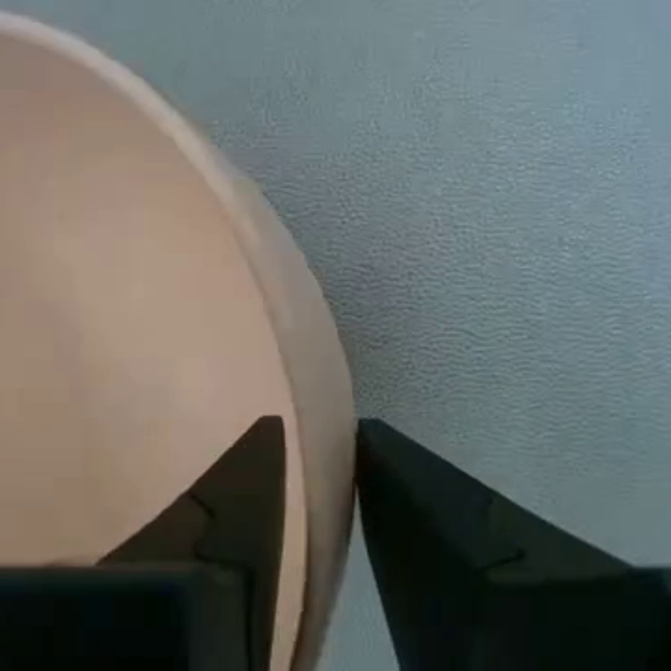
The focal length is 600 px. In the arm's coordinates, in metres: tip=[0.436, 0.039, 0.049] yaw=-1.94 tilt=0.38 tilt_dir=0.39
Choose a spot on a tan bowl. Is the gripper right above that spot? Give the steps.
Tan bowl: at (0, 336)
Where the gripper would land: (323, 438)
Offset right in the picture ~ -0.090 m
Offset up in the picture ~ 0.013 m
Picture right, in the arm's axes = (cos(yaw), sin(yaw)) = (cos(-1.94), sin(-1.94)) = (-0.361, -0.933)
Picture up, in the arm's axes = (-sin(yaw), cos(yaw)) = (0.933, -0.361)
Move = offset right * picture right + offset up * picture up = -0.090 * (-0.361, -0.933) + 0.013 * (0.933, -0.361) = (0.045, 0.079) m
Goal = tip + move = (0.436, 0.039) + (0.045, 0.079) = (0.481, 0.118) m
Distance to move = sqrt(0.045**2 + 0.079**2) = 0.091 m
Lined up (within 0.02 m)? 0.091 >= 0.02, so no
